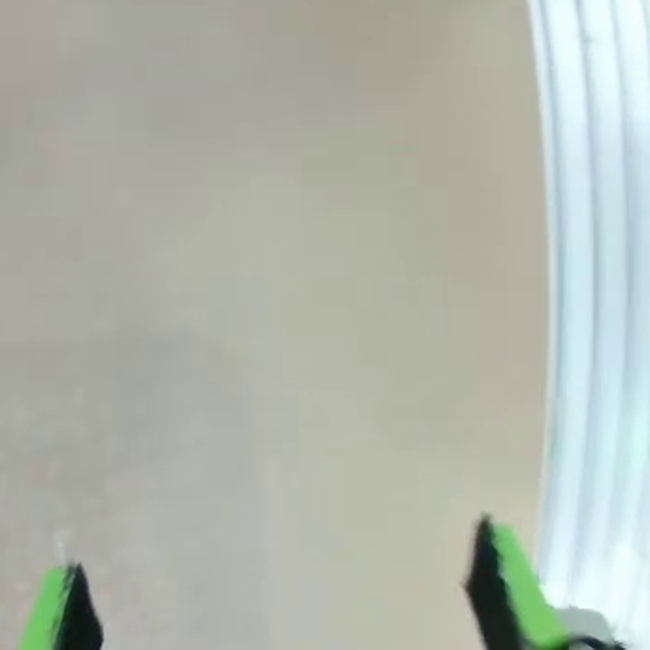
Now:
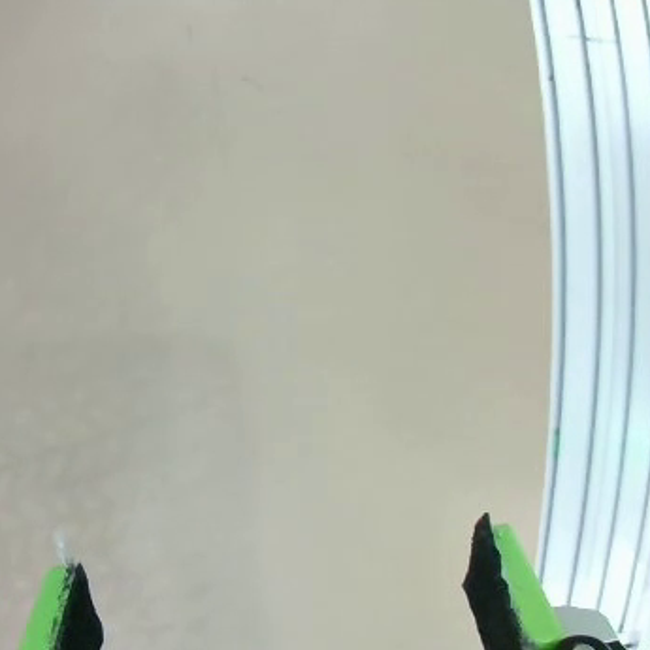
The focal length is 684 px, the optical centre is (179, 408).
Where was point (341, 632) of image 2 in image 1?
[338, 630]
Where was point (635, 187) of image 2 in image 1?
[633, 187]
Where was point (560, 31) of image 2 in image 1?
[558, 30]
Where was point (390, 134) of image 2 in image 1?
[386, 136]
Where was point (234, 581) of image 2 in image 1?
[231, 580]
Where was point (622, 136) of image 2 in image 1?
[620, 136]
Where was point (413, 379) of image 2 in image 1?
[409, 380]
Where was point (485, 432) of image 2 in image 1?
[480, 432]
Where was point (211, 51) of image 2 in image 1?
[208, 54]
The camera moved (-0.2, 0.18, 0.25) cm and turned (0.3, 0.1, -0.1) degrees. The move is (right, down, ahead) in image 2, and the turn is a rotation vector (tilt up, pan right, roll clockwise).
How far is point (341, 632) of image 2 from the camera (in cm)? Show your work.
In image 1: (338, 630)
Lens distortion: too large to triangulate
Depth by eye ≈ 33.1 cm
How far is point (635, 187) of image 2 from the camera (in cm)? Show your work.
In image 1: (633, 187)
Lens distortion: too large to triangulate
Depth by eye ≈ 38.5 cm
